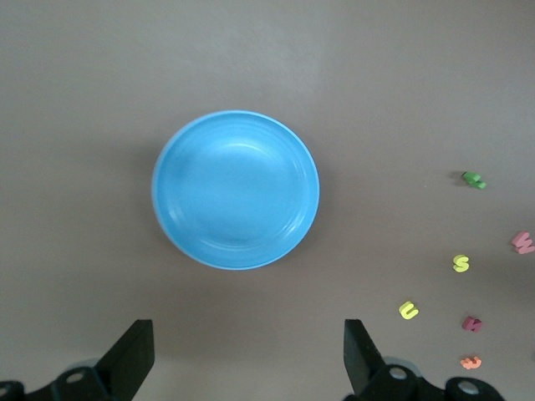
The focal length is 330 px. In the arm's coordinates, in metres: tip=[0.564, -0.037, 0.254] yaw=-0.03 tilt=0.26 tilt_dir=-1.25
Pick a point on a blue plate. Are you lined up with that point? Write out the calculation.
Blue plate: pixel (236, 183)
Spot straight below the gripper: (242, 188)
Offset right in the picture: about -0.007 m
Offset up in the picture: about 0.008 m
Picture right, in the arm's axes = (cos(yaw), sin(yaw)) = (cos(-0.03), sin(-0.03)) = (1.000, -0.030)
Picture up, in the arm's axes = (-sin(yaw), cos(yaw)) = (0.030, 1.000)
Move = offset right * picture right + offset up * picture up = -0.007 * (1.000, -0.030) + 0.008 * (0.030, 1.000) = (-0.007, 0.008) m
New position = tip + move = (0.564, -0.037) + (-0.007, 0.008) = (0.557, -0.029) m
Length of the move = sqrt((-0.007)^2 + 0.008^2) = 0.011 m
Lined up (within 0.02 m)? 0.011 < 0.02, so yes
